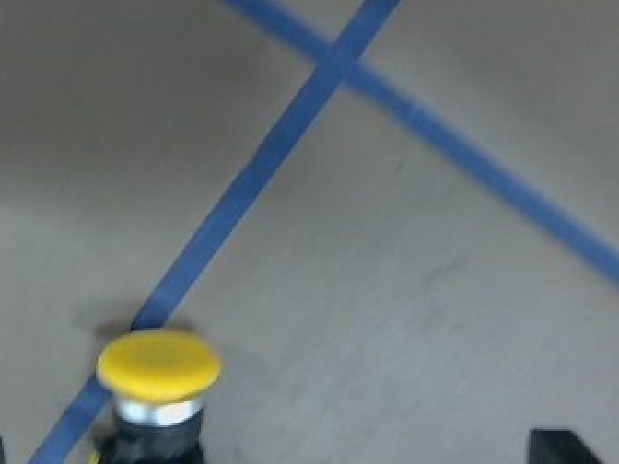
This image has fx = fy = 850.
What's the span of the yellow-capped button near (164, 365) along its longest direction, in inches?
~1.5 in
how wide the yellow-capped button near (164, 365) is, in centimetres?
~2.3 cm
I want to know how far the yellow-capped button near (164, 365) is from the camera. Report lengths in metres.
~0.271 m
